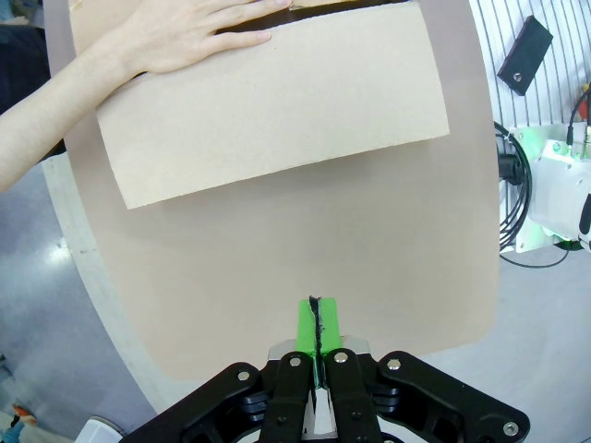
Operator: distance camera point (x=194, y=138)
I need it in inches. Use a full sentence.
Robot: Point (x=194, y=138) sits 11.6 inches from the camera.
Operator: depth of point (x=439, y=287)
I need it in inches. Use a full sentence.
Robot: The distance between the lens and point (x=439, y=287) is 17.4 inches.
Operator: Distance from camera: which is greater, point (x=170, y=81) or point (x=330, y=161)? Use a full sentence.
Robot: Checking point (x=170, y=81) against point (x=330, y=161), the farther from the camera turns out to be point (x=330, y=161).
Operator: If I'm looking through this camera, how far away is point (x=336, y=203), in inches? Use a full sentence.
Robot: Point (x=336, y=203) has a depth from the camera of 16.3 inches.
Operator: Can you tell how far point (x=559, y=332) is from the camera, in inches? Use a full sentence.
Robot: The distance between the lens and point (x=559, y=332) is 50.2 inches.
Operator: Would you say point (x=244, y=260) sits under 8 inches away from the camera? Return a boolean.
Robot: False
